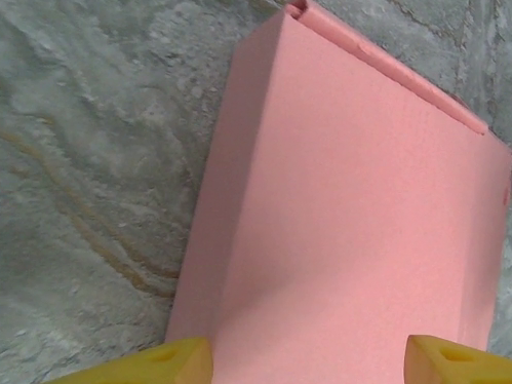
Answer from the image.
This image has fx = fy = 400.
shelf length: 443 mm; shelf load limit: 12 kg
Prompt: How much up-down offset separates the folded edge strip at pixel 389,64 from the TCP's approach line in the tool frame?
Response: Up: 57 mm.

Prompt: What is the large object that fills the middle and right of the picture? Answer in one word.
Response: Box

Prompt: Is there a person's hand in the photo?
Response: No, there isn't one.

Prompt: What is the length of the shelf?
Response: 443 mm

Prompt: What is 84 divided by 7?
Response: 84 divided by 7 is 12.

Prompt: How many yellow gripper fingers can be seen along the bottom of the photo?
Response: There are two yellow gripper fingers.

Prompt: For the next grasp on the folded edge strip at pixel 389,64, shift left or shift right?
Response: Right.

